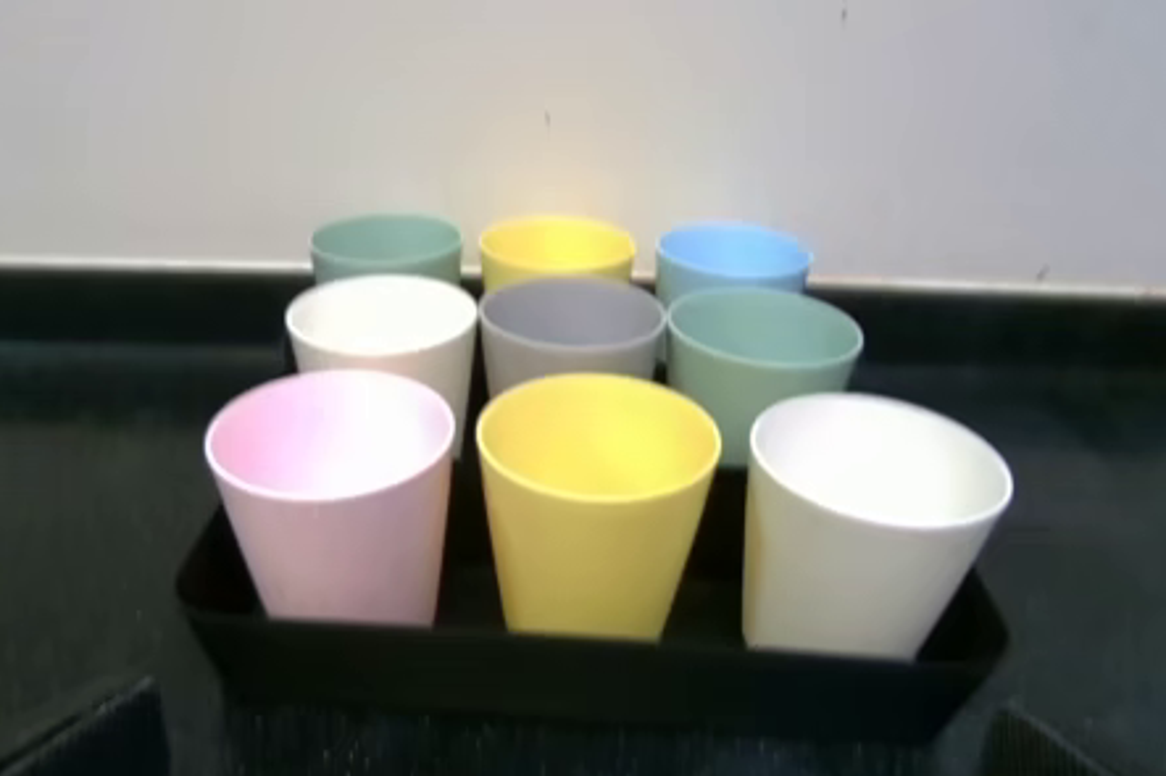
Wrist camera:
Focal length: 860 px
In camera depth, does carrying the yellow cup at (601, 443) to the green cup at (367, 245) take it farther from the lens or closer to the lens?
Farther.
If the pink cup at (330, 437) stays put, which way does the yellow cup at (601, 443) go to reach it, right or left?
Left.
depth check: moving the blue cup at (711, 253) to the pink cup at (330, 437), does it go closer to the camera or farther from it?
Closer.
